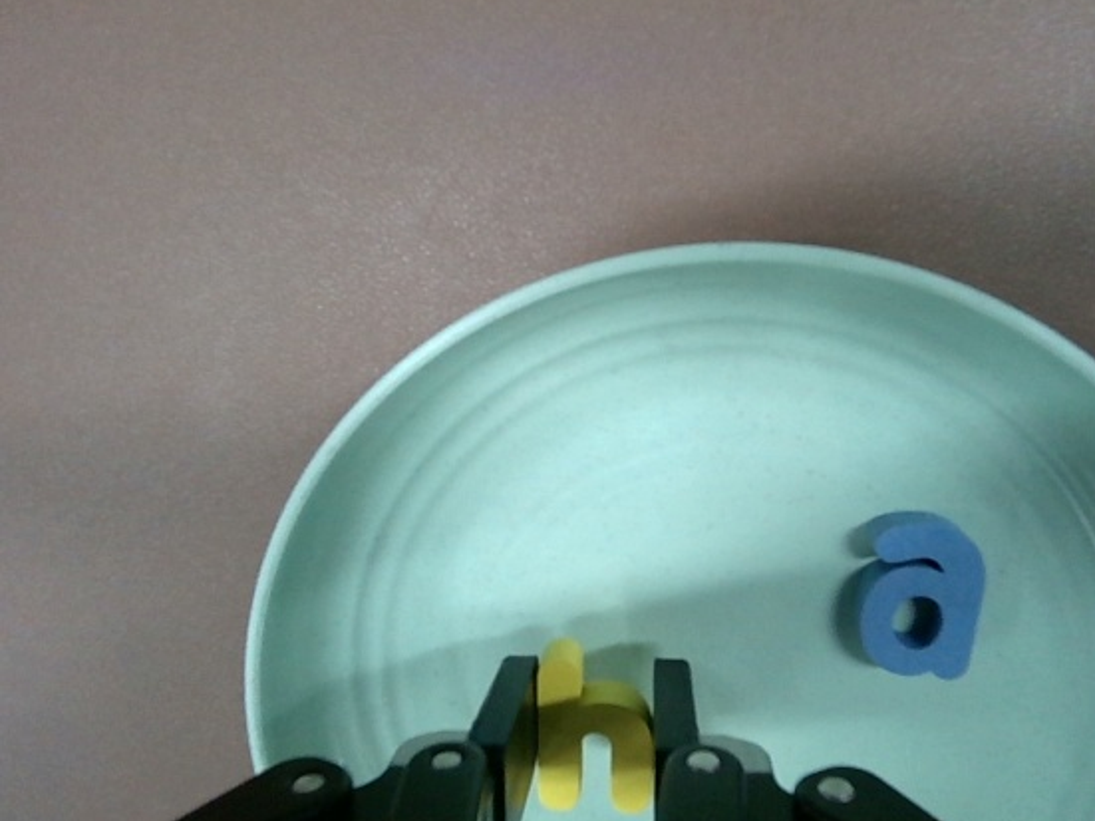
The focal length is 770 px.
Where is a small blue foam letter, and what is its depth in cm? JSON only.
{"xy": [921, 595], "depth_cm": 15.6}
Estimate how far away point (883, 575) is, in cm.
15.6
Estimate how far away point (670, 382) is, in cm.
15.9
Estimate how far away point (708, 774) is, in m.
0.12
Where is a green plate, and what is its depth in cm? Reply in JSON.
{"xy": [632, 462], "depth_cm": 16.3}
